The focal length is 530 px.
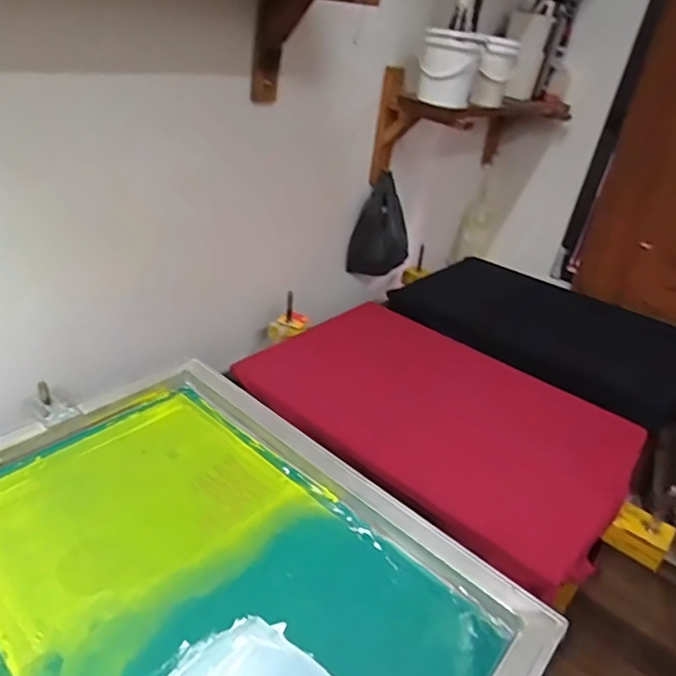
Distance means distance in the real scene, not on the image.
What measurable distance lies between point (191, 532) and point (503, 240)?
54.56 inches

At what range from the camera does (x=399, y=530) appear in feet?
2.126

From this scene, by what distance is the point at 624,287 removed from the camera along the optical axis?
1.604 meters

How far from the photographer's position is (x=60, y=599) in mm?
551

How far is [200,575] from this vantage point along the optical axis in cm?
59.9

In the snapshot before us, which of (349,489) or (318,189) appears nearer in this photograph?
(349,489)

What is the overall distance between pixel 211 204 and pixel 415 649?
33.46 inches

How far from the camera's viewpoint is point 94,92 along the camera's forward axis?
2.729 ft

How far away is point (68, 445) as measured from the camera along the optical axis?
2.395ft

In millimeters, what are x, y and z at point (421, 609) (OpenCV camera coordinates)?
(92, 301, 584)

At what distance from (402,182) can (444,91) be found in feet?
2.063

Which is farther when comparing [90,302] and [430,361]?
[430,361]

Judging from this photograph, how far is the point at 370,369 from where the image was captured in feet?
3.568

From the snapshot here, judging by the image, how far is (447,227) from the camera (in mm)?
1758

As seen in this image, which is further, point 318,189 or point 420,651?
point 318,189

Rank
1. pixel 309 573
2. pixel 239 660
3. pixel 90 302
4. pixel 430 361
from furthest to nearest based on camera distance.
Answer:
1. pixel 430 361
2. pixel 90 302
3. pixel 309 573
4. pixel 239 660

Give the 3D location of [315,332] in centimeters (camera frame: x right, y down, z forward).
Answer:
(-4.7, -1.2, 108.3)

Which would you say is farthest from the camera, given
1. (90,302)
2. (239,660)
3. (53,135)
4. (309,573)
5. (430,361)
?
(430,361)

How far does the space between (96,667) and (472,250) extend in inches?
64.08

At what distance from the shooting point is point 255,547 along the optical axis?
63.4 cm

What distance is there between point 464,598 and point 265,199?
0.832 metres

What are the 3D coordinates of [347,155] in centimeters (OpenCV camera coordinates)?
(2.0, -39.1, 112.9)

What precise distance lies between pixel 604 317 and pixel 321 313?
751 mm
